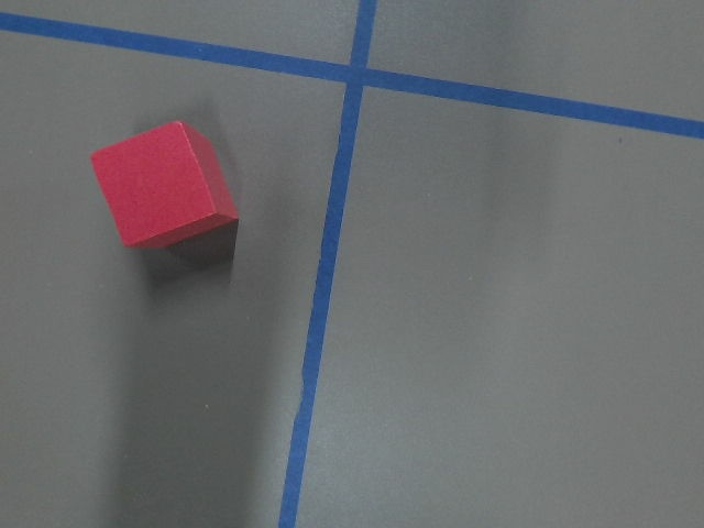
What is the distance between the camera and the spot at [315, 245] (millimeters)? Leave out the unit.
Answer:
306
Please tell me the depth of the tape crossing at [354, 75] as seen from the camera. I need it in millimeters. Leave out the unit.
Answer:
301
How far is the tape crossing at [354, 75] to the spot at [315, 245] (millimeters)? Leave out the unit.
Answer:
104
